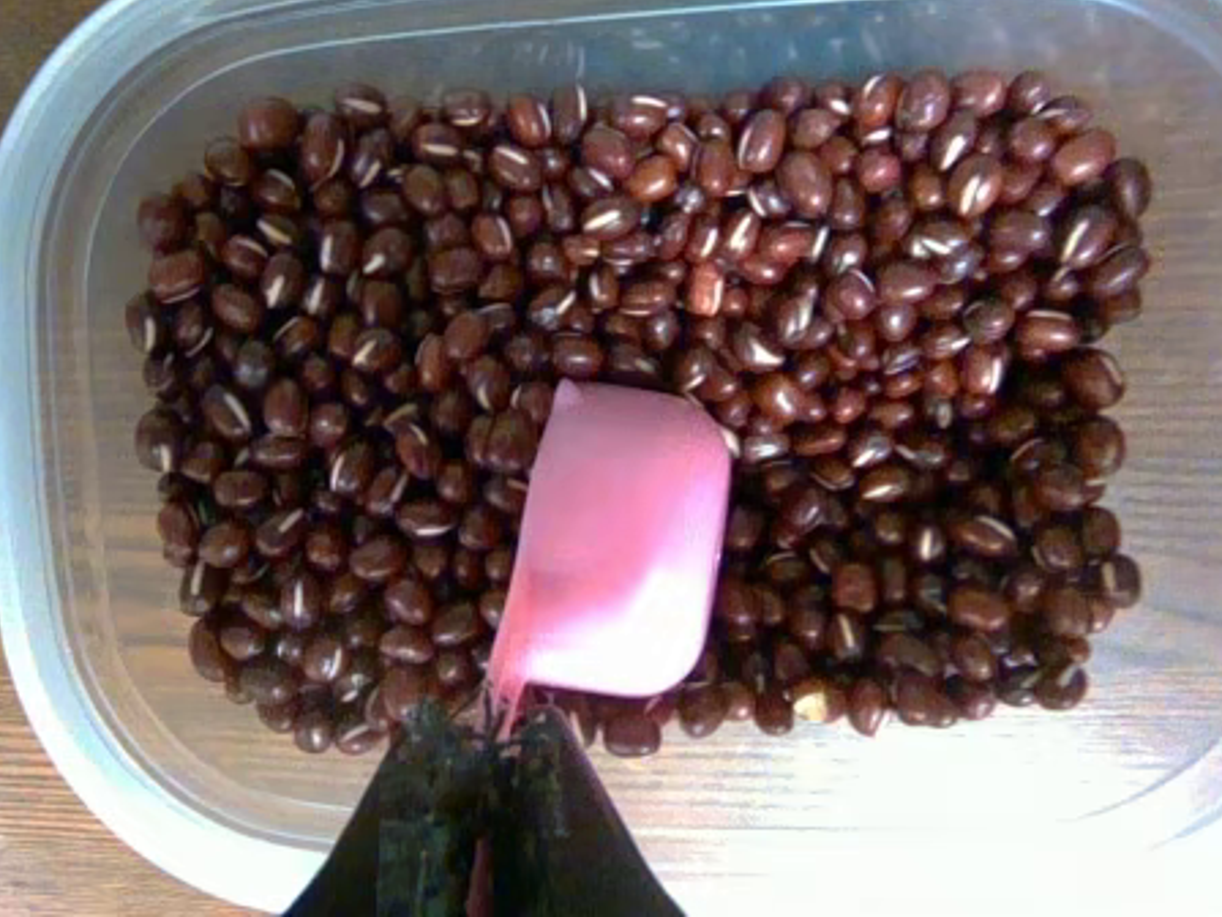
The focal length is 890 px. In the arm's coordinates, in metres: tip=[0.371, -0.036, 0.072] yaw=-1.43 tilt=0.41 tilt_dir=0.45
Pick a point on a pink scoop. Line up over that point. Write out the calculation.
Pink scoop: at (604, 620)
Spot straight below the gripper: (556, 586)
Gap right in the image: about 0.011 m
Gap up in the image: about 0.012 m (measured in the arm's xy plane; from this camera angle, the point appears below the landing spot)
Image right, in the arm's axes = (cos(yaw), sin(yaw)) = (cos(-1.43), sin(-1.43)) = (0.140, -0.990)
Image up, in the arm's axes = (-sin(yaw), cos(yaw)) = (0.990, 0.140)
Move = gap right * image right + gap up * image up = 0.011 * (0.140, -0.990) + 0.012 * (0.990, 0.140) = (0.013, -0.009) m
Target = tip + move = (0.371, -0.036) + (0.013, -0.009) = (0.384, -0.045) m
Length of the move = sqrt(0.013^2 + (-0.009)^2) = 0.016 m
Lined up to begin with (within 0.02 m)? 0.016 < 0.02, so yes
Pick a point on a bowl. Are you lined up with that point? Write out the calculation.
Bowl: at (295, 12)
Spot straight below the gripper: (556, 586)
Gap right in the image: about -0.026 m
Gap up in the image: about 0.082 m
Image right, in the arm's axes = (cos(yaw), sin(yaw)) = (cos(-1.43), sin(-1.43)) = (0.140, -0.990)
Image up, in the arm's axes = (-sin(yaw), cos(yaw)) = (0.990, 0.140)
Move = gap right * image right + gap up * image up = -0.026 * (0.140, -0.990) + 0.082 * (0.990, 0.140) = (0.078, 0.037) m
Target = tip + move = (0.371, -0.036) + (0.078, 0.037) = (0.449, 0.001) m
Length of the move = sqrt(0.078^2 + 0.037^2) = 0.086 m
Lined up (within 0.02 m)? 0.086 >= 0.02, so no
